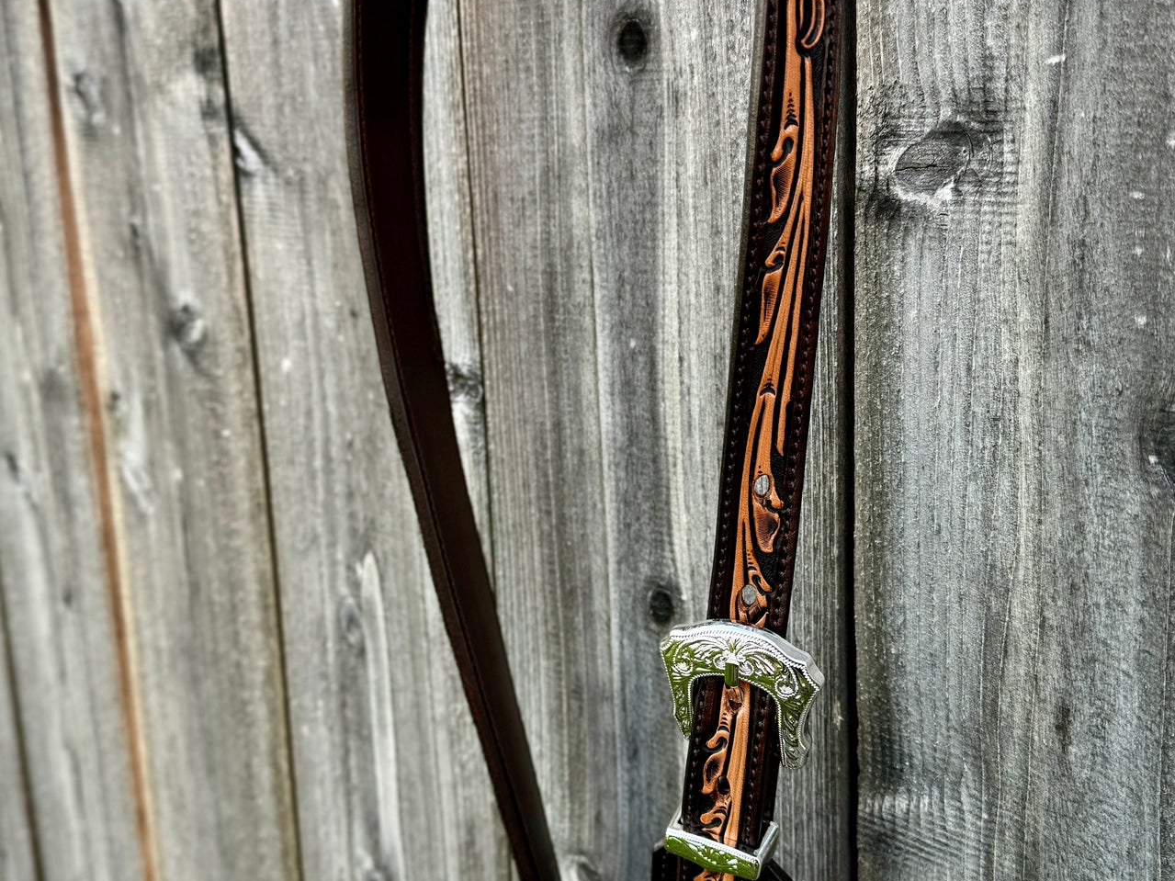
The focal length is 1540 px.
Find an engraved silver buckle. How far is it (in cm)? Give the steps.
Pixel: (738, 670)
Edge pixels: (726, 875), (745, 625)
Apparent span = √((745 − 726)² + (875 − 625)²) = 251 px
Physical span ≈ 6.2 cm
Depth = focal length × physical span ÷ apparent span = 1540 × 6.2 ÷ 251 = 38.0 cm
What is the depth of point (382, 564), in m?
0.554
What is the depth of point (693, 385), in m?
0.455
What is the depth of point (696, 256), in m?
0.445
